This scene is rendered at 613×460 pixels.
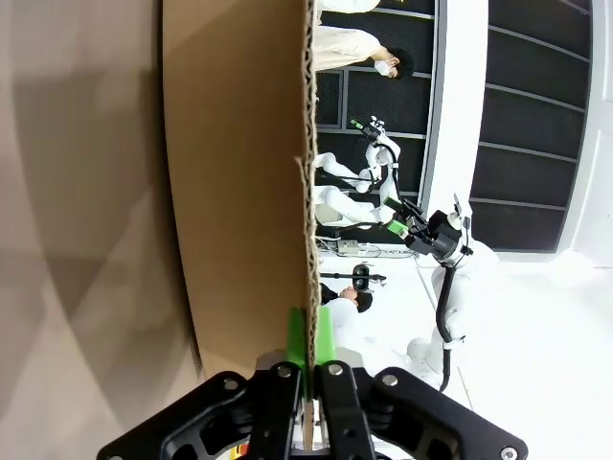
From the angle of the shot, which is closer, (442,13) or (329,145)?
(442,13)

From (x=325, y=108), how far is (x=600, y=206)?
4525 mm

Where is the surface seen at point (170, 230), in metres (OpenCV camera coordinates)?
(-0.098, -0.003, 0.238)

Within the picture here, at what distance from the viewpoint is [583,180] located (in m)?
4.22

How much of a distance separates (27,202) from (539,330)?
4.98 meters

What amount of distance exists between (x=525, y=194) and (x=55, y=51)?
5787 mm

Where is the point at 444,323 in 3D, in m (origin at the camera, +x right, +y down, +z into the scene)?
(0.333, 0.211, 0.771)

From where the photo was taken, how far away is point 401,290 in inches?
185.66

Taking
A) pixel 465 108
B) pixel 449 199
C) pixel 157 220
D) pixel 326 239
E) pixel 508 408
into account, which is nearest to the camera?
pixel 157 220

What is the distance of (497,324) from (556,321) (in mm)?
971

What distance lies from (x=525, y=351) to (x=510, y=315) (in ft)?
2.14

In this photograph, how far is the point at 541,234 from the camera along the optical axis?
16.341ft

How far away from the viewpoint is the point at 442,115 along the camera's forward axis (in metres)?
4.11

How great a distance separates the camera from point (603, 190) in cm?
384.9

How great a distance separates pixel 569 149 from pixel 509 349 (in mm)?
3222

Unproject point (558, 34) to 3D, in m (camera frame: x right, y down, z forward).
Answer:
(3.576, -2.844, 3.349)

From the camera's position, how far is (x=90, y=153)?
137 millimetres

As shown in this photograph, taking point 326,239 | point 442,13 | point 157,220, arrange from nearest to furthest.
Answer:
point 157,220 < point 442,13 < point 326,239

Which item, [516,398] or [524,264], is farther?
[524,264]

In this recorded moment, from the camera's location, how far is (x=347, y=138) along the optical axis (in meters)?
4.71

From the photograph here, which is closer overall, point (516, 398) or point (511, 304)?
point (516, 398)

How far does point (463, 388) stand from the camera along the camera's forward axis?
3176 mm

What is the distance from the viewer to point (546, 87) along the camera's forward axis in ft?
12.41
